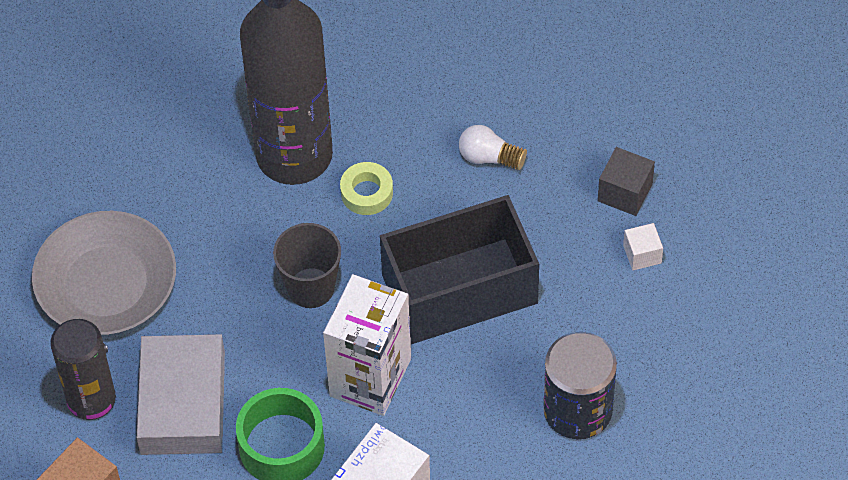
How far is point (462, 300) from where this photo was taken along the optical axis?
2868 millimetres

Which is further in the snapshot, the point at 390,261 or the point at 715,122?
the point at 715,122

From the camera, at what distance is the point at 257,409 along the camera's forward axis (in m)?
2.84

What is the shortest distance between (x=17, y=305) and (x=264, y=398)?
0.32 m

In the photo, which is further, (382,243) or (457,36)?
(457,36)

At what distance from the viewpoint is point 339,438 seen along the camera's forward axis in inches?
112.28

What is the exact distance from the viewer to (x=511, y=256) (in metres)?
2.96

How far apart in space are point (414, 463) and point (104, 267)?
1.471ft

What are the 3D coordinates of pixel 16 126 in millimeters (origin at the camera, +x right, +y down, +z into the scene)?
(-467, -130, 3067)

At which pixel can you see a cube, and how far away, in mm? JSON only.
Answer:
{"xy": [643, 246], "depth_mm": 2929}

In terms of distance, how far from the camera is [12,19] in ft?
10.32

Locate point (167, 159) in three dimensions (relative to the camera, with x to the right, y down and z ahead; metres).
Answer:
(-0.291, -0.091, 3.040)

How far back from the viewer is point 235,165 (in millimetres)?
3034

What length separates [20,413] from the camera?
287.5 cm

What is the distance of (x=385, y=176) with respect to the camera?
3.00 m

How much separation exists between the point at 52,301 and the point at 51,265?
47 millimetres

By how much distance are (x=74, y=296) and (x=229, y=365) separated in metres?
0.19
